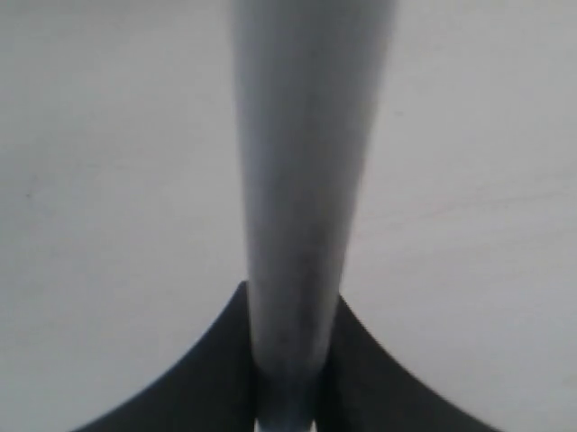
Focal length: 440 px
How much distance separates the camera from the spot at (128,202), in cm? approx. 25.5 centimetres
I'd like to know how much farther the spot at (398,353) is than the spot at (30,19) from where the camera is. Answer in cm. approx. 4.6 centimetres
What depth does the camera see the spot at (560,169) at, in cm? approx. 20.6 centimetres
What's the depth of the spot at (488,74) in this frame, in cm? approx. 19.4 centimetres
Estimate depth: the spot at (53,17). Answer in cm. approx. 21.6 centimetres
